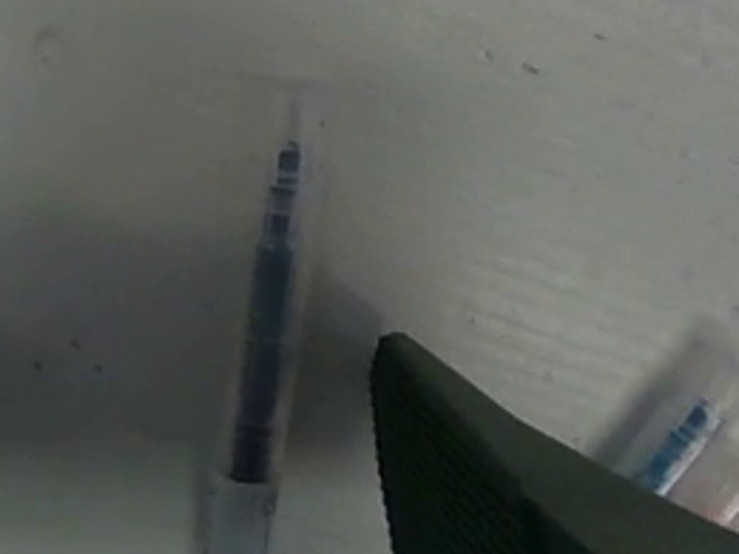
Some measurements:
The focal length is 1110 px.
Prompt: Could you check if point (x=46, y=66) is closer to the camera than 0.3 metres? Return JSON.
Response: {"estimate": true}

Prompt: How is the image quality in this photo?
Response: Dim and blurry

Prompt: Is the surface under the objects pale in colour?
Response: Yes, the surface is a pale whitish grey.

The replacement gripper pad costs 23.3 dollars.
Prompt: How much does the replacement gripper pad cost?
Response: The replacement gripper pad costs 23.3 dollars.

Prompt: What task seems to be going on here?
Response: A gripper seems to be reaching down to pick up a pen-like object from a pale surface.

